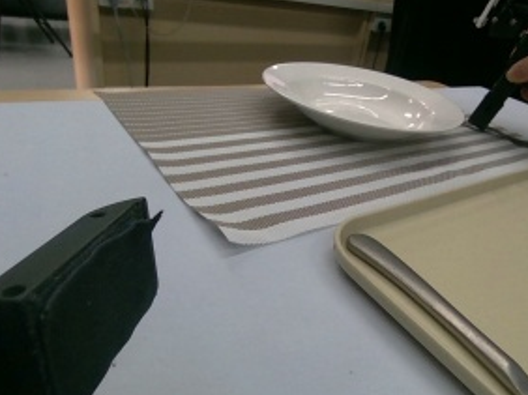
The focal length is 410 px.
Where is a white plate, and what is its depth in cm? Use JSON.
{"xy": [373, 107], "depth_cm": 48.5}
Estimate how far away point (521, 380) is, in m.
0.171
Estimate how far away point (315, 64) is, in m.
0.499
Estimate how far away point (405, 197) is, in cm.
31.8
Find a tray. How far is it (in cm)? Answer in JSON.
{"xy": [474, 236], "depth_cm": 27.8}
